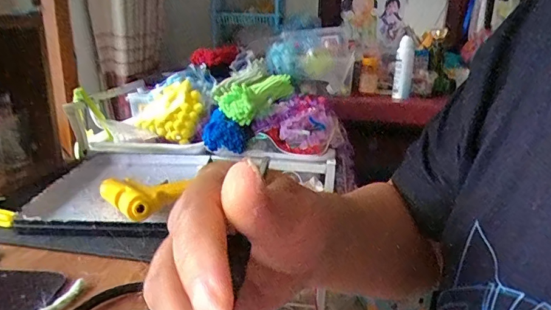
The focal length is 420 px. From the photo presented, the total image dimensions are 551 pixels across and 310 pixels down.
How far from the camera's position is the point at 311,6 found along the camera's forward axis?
1.417 meters

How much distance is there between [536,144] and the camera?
216mm

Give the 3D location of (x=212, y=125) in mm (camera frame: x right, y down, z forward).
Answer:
(-112, -52, 749)

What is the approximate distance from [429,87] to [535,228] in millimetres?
1012

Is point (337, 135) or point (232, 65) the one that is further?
point (232, 65)

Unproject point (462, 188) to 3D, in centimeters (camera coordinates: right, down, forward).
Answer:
(11.8, 2.1, 26.6)

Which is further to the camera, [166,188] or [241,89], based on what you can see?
[241,89]

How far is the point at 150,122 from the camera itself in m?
0.808

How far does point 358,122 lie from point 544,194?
90.4 centimetres

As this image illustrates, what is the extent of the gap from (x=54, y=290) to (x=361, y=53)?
950 mm

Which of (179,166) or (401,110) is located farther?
(401,110)

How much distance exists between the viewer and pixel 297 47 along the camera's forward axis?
1090 millimetres

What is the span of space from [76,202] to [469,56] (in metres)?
1.225

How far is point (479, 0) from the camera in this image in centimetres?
134.1

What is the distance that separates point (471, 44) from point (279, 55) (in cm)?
67.5

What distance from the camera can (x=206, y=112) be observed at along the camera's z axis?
2.798ft

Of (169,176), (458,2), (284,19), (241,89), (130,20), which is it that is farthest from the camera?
(284,19)

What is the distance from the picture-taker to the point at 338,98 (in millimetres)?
1070

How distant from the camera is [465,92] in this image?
11.14 inches

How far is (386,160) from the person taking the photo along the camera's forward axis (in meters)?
1.116

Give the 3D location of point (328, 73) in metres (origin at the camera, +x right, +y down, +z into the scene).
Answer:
(0.135, -0.209, 1.077)

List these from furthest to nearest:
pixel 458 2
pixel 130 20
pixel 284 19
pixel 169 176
pixel 284 19, pixel 458 2, pixel 130 20, pixel 169 176

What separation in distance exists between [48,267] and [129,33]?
85.2cm
